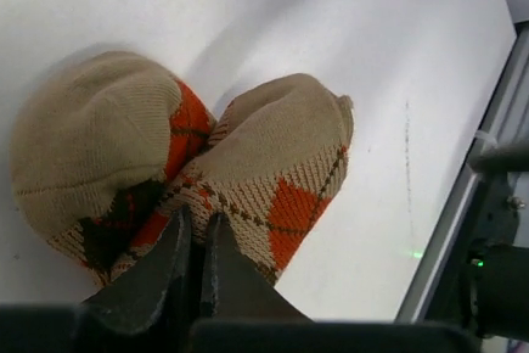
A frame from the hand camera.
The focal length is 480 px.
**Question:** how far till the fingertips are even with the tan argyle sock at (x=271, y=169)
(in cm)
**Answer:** 1.0 cm

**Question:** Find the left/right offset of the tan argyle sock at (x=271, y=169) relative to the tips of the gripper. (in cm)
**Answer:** right 2.0 cm

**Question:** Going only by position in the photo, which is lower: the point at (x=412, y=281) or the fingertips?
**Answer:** the point at (x=412, y=281)

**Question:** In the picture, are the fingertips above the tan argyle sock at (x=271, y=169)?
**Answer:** no

